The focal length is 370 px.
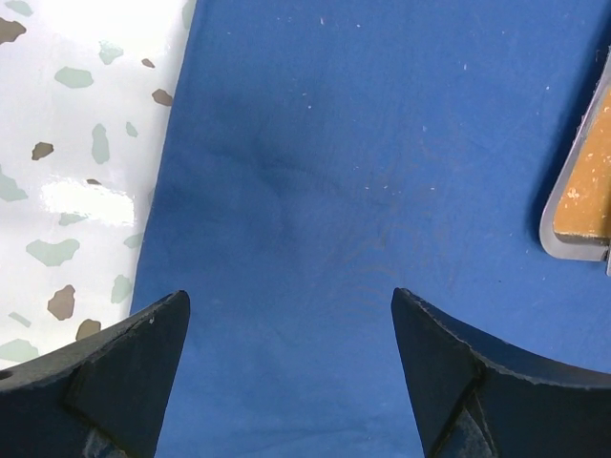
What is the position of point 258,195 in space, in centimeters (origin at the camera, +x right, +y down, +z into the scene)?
(-2.8, -1.9, 19.3)

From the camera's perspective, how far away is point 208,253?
19.7 centimetres

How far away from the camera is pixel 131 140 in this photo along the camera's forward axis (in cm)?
17.1

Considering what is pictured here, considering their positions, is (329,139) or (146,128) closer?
(146,128)

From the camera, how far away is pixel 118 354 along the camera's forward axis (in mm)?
91

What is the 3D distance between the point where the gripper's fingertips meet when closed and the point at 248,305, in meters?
0.075

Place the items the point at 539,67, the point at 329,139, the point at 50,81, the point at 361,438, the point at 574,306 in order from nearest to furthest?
the point at 50,81
the point at 329,139
the point at 539,67
the point at 361,438
the point at 574,306

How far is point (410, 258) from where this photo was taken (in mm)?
238

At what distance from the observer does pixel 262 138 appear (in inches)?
7.23

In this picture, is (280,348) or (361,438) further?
(361,438)

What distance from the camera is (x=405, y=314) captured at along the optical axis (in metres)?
0.129

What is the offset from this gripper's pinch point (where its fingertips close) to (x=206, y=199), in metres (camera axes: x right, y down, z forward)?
(-0.044, -0.040, 0.038)

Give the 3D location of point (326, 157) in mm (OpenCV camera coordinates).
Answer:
(8, -39, 197)

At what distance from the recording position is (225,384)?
0.230 m

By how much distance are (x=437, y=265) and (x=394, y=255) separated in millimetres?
36

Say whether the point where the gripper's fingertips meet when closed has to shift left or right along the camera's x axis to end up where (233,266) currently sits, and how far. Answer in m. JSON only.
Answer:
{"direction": "left", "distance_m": 0.035}

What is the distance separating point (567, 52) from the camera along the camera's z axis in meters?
0.219

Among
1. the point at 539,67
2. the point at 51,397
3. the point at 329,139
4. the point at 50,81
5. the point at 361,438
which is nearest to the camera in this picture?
the point at 51,397

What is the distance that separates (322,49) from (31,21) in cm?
12.0

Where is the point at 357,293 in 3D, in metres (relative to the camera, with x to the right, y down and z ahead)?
(0.029, 0.039, 0.235)

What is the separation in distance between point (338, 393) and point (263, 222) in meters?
0.141

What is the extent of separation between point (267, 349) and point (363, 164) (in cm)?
12.5

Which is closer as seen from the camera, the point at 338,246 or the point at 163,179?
the point at 163,179

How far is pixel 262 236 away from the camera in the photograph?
7.96 inches

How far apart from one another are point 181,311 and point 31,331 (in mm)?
110

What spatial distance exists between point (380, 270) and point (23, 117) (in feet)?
0.647

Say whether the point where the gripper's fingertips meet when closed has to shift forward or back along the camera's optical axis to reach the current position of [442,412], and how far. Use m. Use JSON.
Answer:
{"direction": "back", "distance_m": 0.052}
